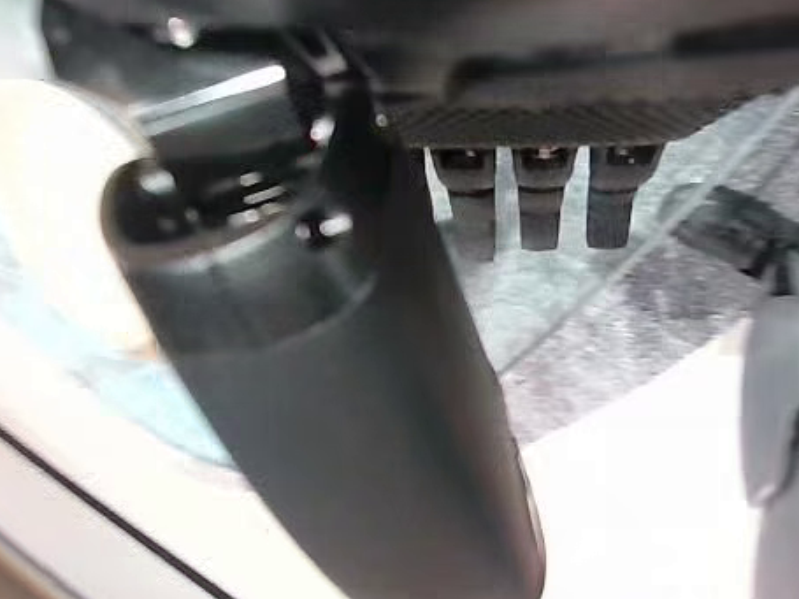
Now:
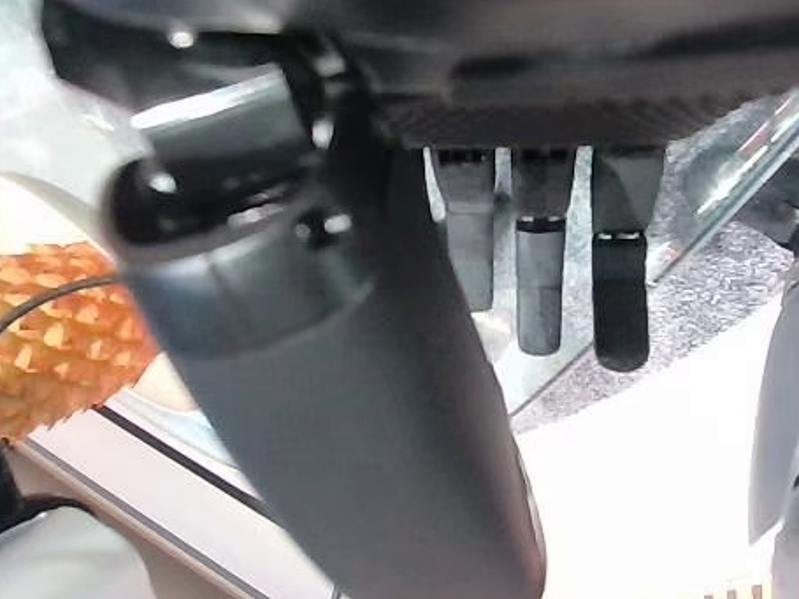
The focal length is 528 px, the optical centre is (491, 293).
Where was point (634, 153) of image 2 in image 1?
on the gripper
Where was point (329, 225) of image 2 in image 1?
on the gripper
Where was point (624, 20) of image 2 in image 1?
on the gripper
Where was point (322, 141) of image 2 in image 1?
on the gripper
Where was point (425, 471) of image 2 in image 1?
on the gripper
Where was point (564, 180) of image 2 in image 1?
on the gripper
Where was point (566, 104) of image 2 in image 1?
on the gripper
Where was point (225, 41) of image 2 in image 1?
on the gripper
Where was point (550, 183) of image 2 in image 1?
on the gripper
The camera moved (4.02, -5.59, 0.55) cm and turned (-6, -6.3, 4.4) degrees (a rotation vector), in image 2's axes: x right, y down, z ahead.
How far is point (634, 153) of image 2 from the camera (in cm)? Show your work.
Same point in image 1: it moves with the camera, so can't triangulate
Estimated depth ≈ 11.4 cm
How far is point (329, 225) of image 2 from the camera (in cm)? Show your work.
Same point in image 1: it moves with the camera, so can't triangulate
Estimated depth ≈ 4.7 cm
